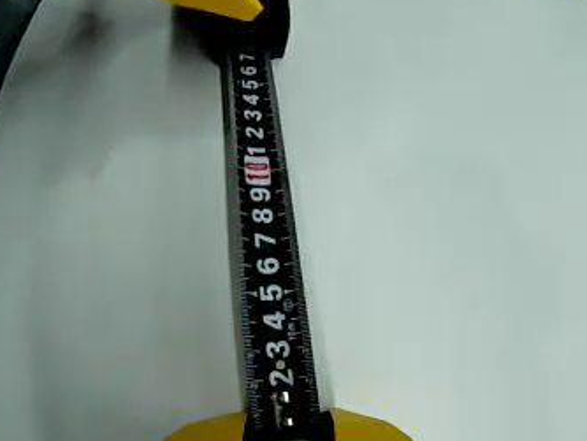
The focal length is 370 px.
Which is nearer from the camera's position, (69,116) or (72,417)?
(72,417)

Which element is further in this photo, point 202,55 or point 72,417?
point 202,55

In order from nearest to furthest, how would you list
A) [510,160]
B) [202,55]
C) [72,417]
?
[72,417]
[510,160]
[202,55]

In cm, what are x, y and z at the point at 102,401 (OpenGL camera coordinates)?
(-7.5, -7.1, -12.0)

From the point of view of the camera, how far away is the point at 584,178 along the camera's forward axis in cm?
15.0

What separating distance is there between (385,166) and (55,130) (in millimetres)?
168

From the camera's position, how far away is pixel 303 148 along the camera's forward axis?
6.14 inches

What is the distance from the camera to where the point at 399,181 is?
15.0cm

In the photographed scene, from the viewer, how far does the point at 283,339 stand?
114 millimetres

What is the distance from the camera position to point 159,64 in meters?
0.18

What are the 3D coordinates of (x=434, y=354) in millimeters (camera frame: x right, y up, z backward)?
(53, -50, -125)

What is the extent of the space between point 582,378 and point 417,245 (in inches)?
4.02

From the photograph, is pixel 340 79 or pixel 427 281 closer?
pixel 427 281

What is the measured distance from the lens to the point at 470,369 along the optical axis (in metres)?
0.12

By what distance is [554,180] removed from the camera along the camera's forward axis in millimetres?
149

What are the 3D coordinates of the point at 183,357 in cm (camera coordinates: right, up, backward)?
(-4.1, -5.1, -12.7)

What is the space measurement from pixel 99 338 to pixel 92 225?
49 millimetres

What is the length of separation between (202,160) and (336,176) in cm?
5.7

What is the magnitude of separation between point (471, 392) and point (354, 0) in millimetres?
211

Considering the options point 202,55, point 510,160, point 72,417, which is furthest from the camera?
point 202,55

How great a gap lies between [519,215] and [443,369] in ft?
0.25

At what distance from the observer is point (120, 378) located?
0.406ft

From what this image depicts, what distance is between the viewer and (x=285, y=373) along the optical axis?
0.11 meters
